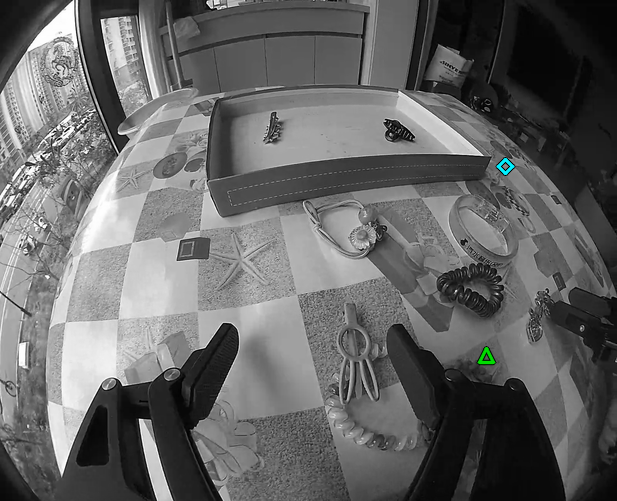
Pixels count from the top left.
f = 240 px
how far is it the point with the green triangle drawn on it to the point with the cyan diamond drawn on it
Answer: 31 cm.
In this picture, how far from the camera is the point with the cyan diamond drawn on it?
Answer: 25 cm.
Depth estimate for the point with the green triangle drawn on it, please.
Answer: 12 cm.
